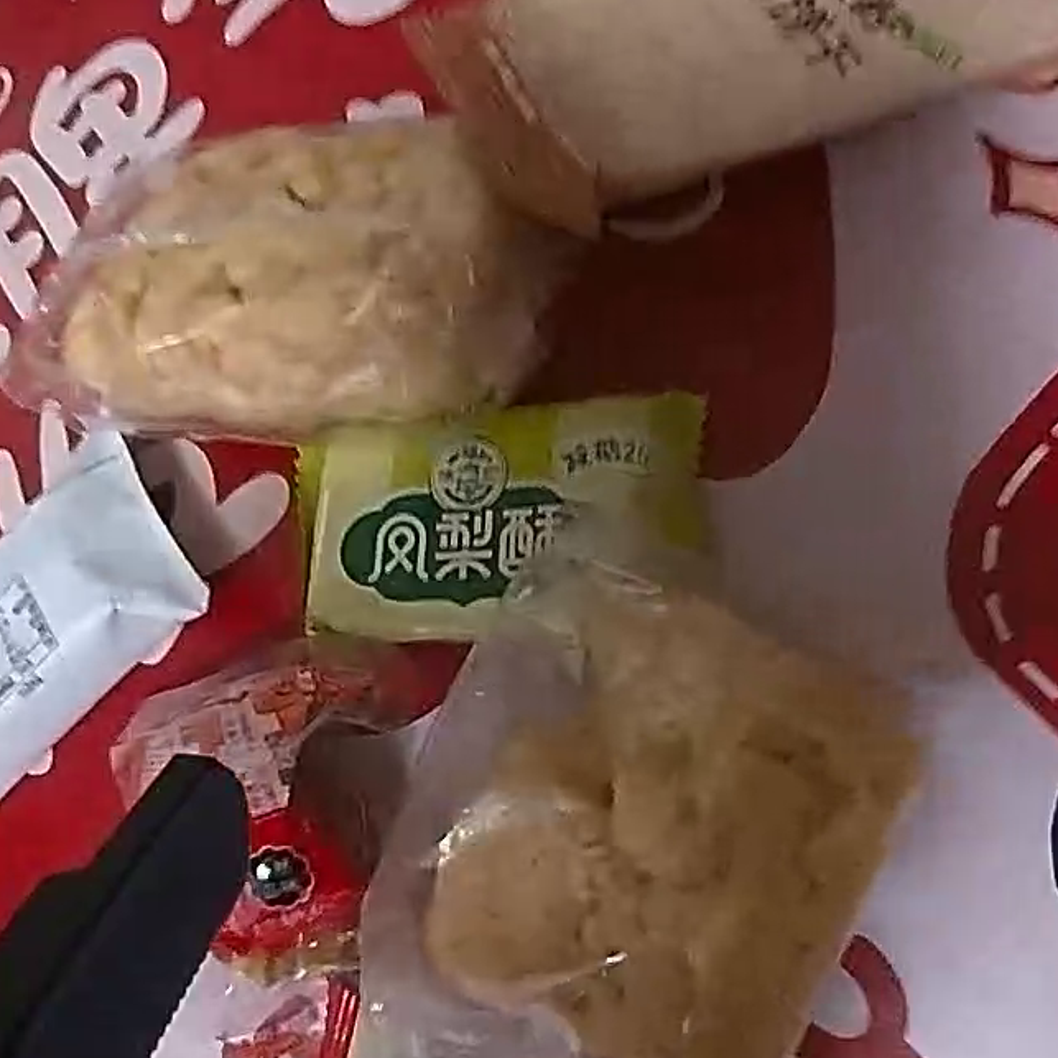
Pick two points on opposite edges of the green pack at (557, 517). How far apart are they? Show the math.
Physical size ≈ 6.7 cm
Opposite edges: (306, 545), (706, 502)
Size in pixels = √((706 − 306)² + (545 − 502)²) = 402 px
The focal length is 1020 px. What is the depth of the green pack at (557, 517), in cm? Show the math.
Depth = focal length × physical size ÷ size in pixels = 1020 × 6.7 ÷ 402 = 17.0 cm
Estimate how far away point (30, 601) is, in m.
0.172
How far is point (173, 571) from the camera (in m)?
0.174
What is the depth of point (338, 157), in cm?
17.1
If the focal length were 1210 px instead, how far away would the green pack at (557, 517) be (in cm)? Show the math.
Depth = focal length × physical size ÷ size in pixels = 1210 × 6.7 ÷ 402 = 20.2 cm
